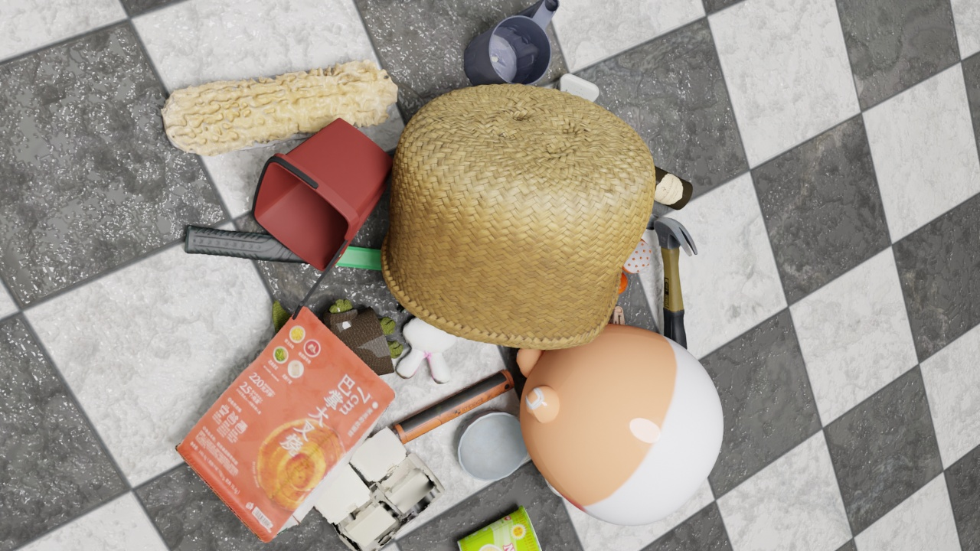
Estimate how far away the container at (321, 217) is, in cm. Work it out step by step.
Edges: (387, 177), (295, 310)
Physical size ~ 18.3 cm
Apparent size = sqrt((387 - 295)**2 + (310 - 177)**2) = 162 px
Focal length ~ 700 px
Depth = focal length * physical size / apparent size = 700 * 18.3 / 162 = 79.1 cm
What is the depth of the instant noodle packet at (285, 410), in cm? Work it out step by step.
Edges: (351, 350), (218, 497)
Physical size ~ 23.1 cm
Apparent size = sqrt((351 - 218)**2 + (497 - 350)**2) = 198 px
Depth = focal length * physical size / apparent size = 700 * 23.1 / 198 = 81.7 cm
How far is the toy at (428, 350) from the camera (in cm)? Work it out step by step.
Edges: (416, 317), (406, 378)
Physical size ~ 8.4 cm
Apparent size = sqrt((416 - 406)**2 + (378 - 317)**2) = 62 px
Depth = focal length * physical size / apparent size = 700 * 8.4 / 62 = 94.8 cm
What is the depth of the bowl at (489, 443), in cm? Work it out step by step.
Edges: (457, 454), (528, 454)
Physical size ~ 10.3 cm
Apparent size = 528 - 457 = 71 px
Depth = focal length * physical size / apparent size = 700 * 10.3 / 71 = 101.5 cm
